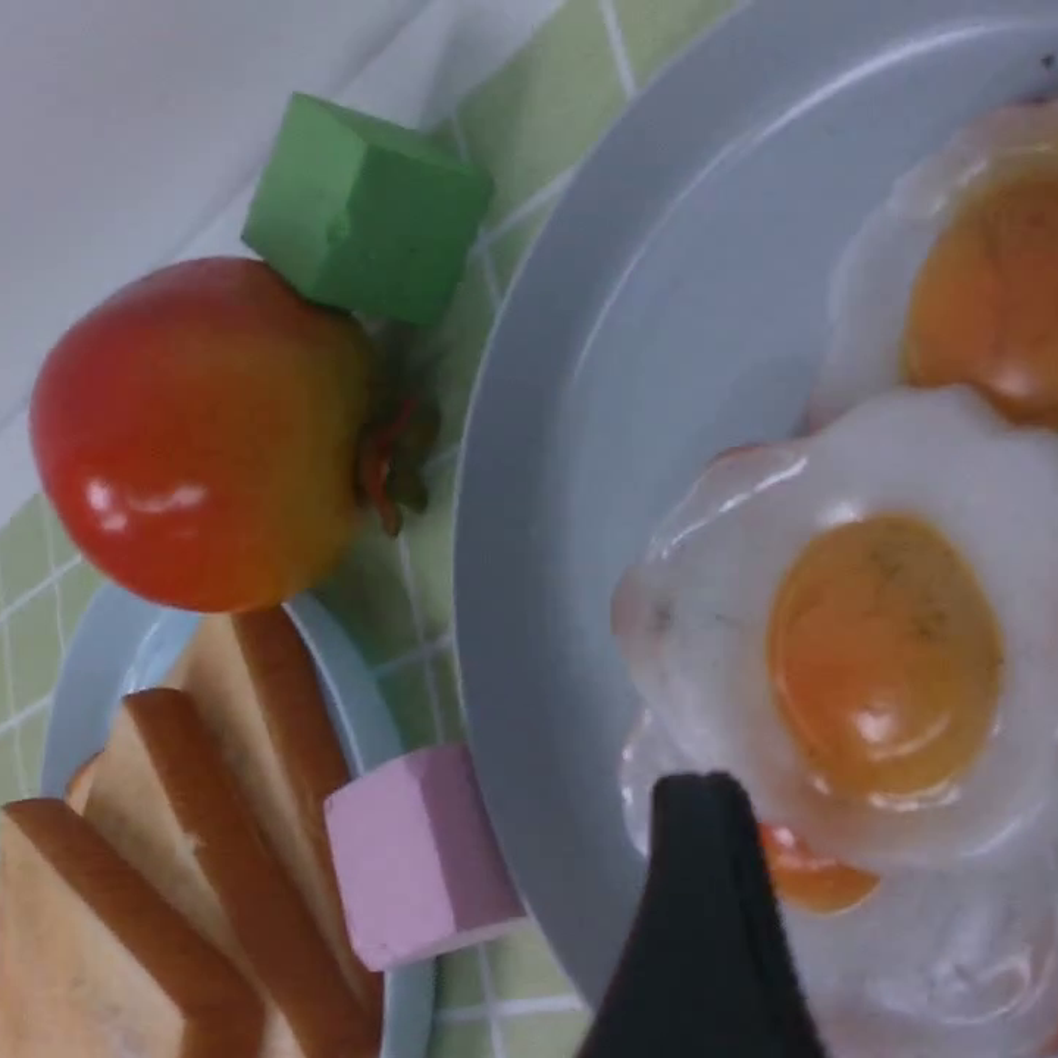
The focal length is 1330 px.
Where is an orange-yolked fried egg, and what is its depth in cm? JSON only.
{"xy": [885, 592], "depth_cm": 18.7}
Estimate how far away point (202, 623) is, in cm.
33.7
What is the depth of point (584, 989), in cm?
23.3
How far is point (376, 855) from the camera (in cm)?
25.8
